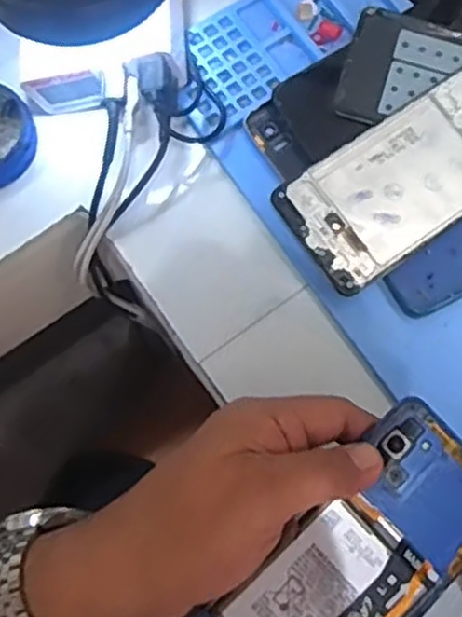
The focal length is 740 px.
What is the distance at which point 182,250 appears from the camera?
1.370 feet

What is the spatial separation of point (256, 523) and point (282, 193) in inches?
6.93

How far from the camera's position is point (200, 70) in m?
0.430

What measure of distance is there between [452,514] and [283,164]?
0.679ft

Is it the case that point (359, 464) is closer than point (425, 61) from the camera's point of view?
Yes

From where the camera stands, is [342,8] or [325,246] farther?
[342,8]

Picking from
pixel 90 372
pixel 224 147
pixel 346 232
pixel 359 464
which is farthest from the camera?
pixel 90 372

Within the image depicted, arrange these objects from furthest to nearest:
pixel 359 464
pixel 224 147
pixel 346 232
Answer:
pixel 224 147, pixel 346 232, pixel 359 464

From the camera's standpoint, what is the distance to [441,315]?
0.386m

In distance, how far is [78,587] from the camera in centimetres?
30.3

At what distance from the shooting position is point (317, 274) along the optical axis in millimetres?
392

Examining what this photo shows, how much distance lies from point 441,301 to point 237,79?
17.5cm

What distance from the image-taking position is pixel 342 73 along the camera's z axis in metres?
0.412

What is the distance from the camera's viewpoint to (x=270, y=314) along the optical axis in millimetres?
403

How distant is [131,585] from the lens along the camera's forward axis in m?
0.297

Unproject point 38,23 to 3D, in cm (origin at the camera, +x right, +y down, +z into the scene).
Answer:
(-9.0, -13.3, 34.9)

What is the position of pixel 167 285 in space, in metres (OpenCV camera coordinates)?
(-0.035, -0.013, 0.411)

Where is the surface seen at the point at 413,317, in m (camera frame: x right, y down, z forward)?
(0.097, 0.005, 0.387)

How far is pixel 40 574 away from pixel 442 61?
33.2cm

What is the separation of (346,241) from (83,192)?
15.6 cm

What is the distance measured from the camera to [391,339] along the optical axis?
0.384 m

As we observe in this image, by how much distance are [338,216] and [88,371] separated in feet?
3.066

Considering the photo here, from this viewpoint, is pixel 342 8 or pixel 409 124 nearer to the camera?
pixel 409 124
